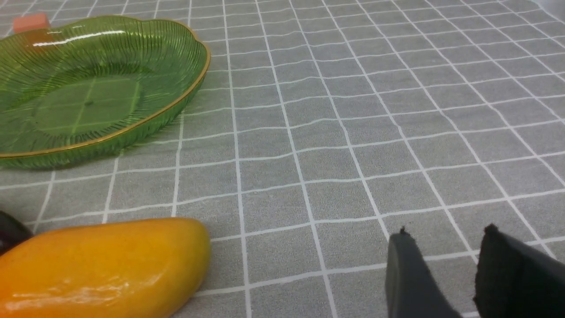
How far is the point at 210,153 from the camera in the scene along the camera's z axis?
13.28 inches

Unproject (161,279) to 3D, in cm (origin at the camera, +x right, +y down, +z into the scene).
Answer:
(-6.3, 5.5, 19.7)

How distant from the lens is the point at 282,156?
33.3 centimetres

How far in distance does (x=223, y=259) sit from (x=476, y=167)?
0.208 metres

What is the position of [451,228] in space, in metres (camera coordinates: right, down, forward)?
(0.109, 0.042, 0.271)

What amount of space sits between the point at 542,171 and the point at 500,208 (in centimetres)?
6.0

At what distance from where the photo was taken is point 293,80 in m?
0.429

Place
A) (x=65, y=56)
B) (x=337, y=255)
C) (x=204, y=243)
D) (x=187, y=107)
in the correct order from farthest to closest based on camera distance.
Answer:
(x=65, y=56) → (x=187, y=107) → (x=337, y=255) → (x=204, y=243)

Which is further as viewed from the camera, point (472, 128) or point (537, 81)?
point (537, 81)

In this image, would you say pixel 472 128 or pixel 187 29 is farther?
pixel 187 29

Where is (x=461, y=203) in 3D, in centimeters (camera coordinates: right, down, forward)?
(12.2, 2.7, 28.9)

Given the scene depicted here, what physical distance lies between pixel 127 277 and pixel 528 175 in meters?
0.290

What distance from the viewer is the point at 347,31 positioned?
0.530m

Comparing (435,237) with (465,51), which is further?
(465,51)

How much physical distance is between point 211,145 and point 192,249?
0.148 metres

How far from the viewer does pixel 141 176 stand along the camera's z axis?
317 millimetres

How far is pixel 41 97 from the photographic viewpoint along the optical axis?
412 millimetres

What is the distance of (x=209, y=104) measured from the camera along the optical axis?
0.397 m

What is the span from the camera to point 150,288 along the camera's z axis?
0.194m

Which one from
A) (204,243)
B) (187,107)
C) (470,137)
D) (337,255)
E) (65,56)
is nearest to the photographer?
(204,243)

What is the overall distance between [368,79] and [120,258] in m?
0.316

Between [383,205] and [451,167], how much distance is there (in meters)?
0.072

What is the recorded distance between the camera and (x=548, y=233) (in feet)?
0.876
